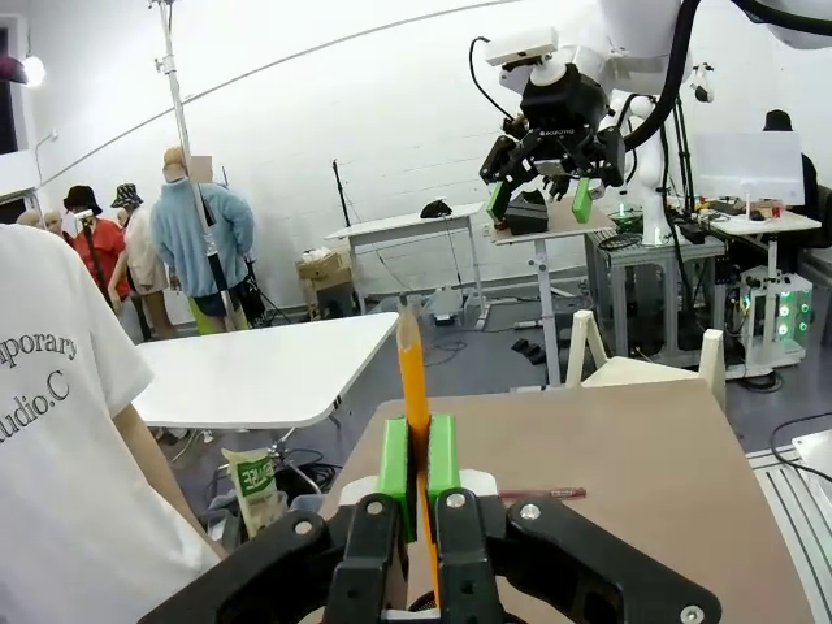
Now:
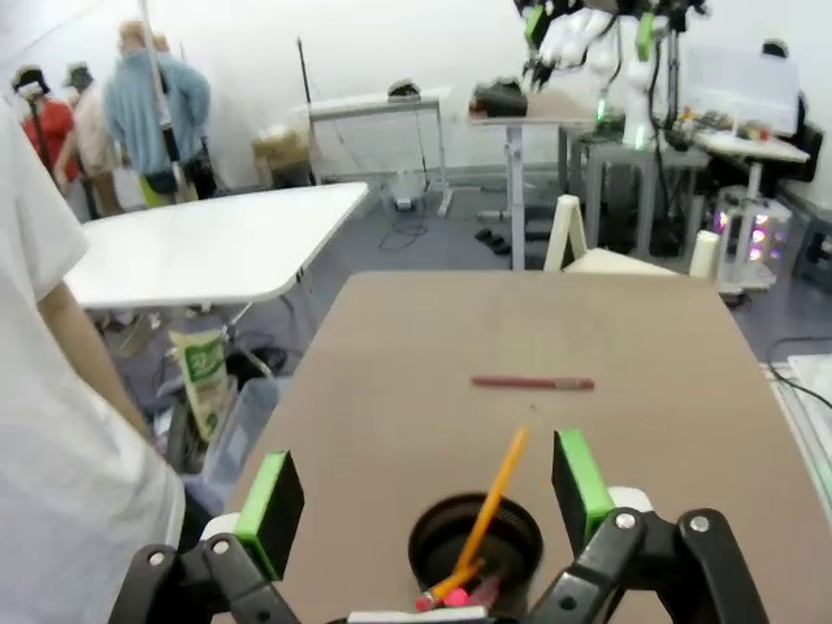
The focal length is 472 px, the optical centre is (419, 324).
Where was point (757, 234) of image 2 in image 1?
[782, 311]
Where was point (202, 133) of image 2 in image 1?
[247, 258]
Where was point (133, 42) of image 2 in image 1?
[176, 169]
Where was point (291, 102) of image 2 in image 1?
[332, 222]
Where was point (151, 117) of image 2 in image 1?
[197, 242]
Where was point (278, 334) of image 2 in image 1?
[326, 452]
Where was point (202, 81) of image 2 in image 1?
[245, 208]
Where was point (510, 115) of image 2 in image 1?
[532, 231]
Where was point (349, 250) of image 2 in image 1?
[392, 368]
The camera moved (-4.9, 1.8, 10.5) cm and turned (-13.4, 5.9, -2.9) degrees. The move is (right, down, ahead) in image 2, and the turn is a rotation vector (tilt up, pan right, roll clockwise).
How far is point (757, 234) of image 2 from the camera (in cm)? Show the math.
Same point in image 1: (782, 311)
Lens distortion: too large to triangulate
Depth ≈ 205.1 cm
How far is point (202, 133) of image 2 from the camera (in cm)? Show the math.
Same point in image 1: (247, 258)
Lens distortion: too large to triangulate
Depth ≈ 229.2 cm
